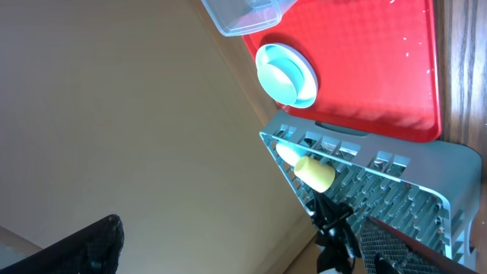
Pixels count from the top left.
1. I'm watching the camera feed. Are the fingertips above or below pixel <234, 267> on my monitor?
above
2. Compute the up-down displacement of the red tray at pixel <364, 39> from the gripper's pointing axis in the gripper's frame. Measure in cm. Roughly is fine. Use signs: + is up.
5
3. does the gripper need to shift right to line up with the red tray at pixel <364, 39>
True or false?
true
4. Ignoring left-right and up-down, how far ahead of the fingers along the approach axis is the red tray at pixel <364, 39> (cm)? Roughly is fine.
36
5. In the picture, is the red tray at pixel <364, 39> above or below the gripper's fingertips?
above
